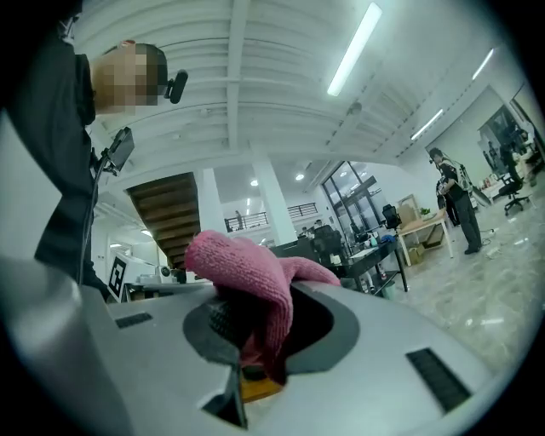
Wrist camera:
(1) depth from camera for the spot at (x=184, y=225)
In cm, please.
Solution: Depth: 252.1 cm.
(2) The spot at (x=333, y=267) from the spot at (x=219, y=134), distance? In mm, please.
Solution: That's roughly 2451 mm.
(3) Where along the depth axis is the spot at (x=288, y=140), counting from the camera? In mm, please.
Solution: 2122 mm.
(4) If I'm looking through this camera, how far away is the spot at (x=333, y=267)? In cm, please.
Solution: Around 150.9 cm.
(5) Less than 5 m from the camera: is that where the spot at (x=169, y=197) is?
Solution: yep
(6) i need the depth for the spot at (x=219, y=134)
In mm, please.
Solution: About 1632 mm.
